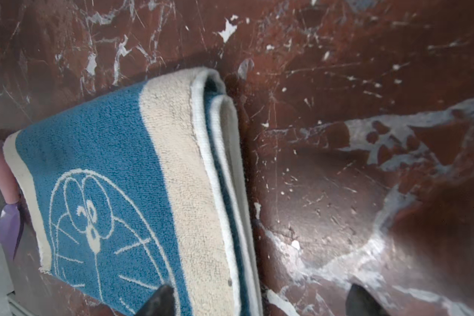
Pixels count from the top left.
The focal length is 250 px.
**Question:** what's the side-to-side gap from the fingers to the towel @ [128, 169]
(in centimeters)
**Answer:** left by 9.2 cm

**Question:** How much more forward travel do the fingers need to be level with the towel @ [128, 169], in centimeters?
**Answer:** ~9.8 cm

